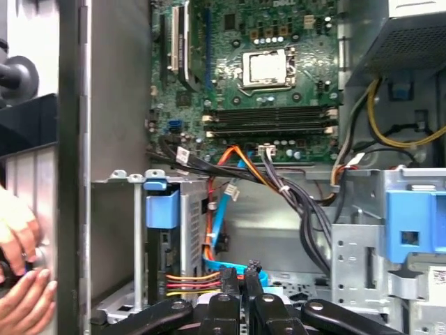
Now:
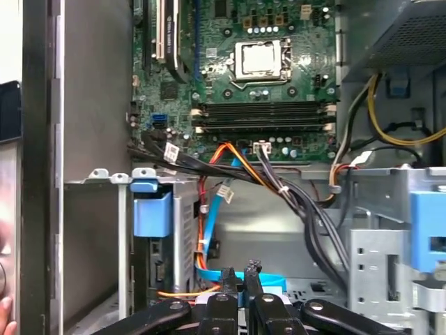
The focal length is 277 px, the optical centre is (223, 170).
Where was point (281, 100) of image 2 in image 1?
[286, 106]
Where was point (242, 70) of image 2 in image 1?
[250, 78]
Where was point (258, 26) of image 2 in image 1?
[264, 37]
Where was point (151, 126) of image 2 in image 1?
[168, 131]
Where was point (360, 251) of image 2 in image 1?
[340, 243]
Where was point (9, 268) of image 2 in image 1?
[48, 255]
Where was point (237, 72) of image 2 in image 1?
[244, 80]
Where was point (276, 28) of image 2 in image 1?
[281, 38]
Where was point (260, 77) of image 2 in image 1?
[266, 84]
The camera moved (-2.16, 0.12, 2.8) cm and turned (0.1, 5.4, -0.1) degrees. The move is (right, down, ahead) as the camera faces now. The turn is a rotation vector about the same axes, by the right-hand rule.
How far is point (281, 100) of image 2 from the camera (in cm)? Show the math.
Match in image 1: (286, 106)
Lens distortion: small
Corrected for the turn = (286, 106) rotated by (-0.1, -5.4, 0.1) degrees = (259, 108)
Shift in x = 259 − 281 = -22 px
Pixels from centre = 259 − 223 = 36 px
Depth = (focal length × move right − pixels from centre × move ahead) / shift = (277 × (-2.16) − 36 × 2.8) / (-22) = (-598.32 − 100.8) / (-22) = -699.12 / (-22) = 31.8 cm
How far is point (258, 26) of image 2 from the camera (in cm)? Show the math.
Match in image 1: (264, 37)
Lens distortion: small
Corrected for the turn = (264, 37) rotated by (-0.1, -5.4, 0.1) degrees = (238, 39)
Shift in x = 238 − 258 = -20 px
Pixels from centre = 238 − 223 = 15 px
Depth = (focal length × move right − pixels from centre × move ahead) / shift = (277 × (-2.16) − 15 × 2.8) / (-20) = (-598.32 − 42) / (-20) = -640.32 / (-20) = 32.0 cm
